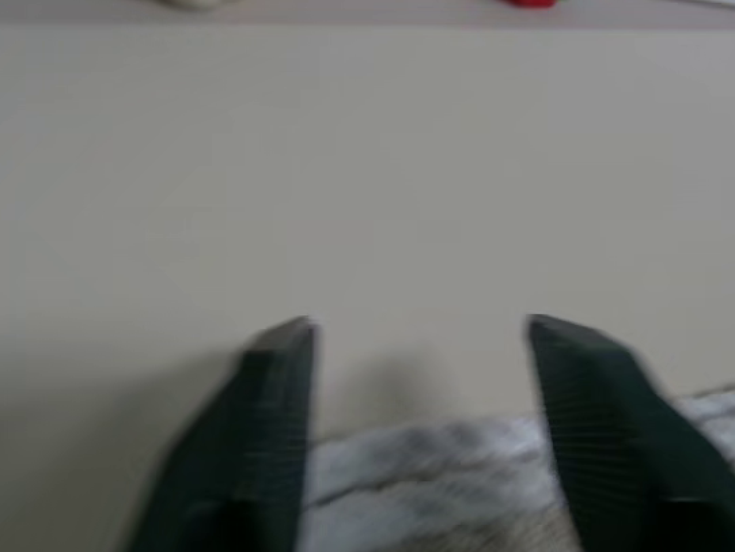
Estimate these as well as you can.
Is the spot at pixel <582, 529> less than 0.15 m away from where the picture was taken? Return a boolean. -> True
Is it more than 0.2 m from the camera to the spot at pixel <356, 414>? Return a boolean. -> False
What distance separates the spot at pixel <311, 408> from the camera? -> The camera is 0.098 m from the spot at pixel <311, 408>.
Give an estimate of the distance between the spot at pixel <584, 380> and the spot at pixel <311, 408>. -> It's about 0.048 m.
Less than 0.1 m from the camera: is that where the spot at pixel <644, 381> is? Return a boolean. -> True
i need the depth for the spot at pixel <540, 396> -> Around 0.096 m.
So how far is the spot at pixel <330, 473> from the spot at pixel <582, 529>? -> About 0.043 m, straight-line.
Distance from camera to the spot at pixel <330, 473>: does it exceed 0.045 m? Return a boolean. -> True
